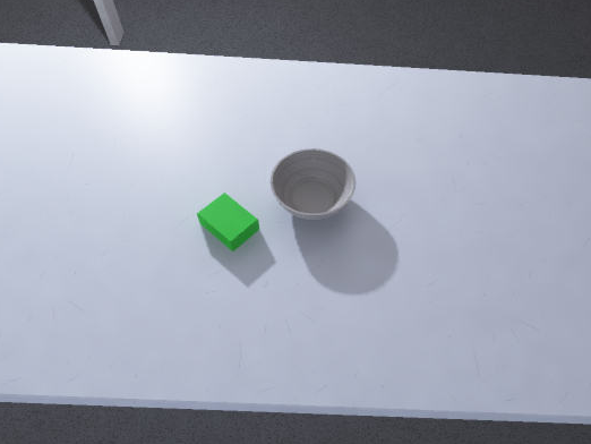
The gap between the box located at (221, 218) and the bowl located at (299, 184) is 3.4 cm.
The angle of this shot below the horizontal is 55 deg.
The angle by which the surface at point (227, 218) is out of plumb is 90 deg.
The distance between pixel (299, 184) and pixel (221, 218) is 12.4 cm.
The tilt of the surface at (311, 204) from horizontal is 0 deg.
